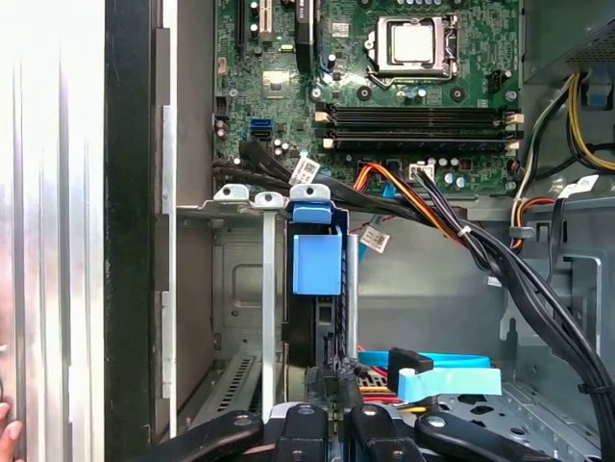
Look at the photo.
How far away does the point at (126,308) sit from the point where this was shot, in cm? Estimated at 14.9 cm.
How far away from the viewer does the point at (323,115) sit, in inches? It's roughly 11.4 in from the lens.
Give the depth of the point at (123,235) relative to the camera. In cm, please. It's about 14.9 cm away.
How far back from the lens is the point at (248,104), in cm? 30.3 cm from the camera.
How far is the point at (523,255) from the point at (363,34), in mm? Around 215 mm.
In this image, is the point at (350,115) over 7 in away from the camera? Yes
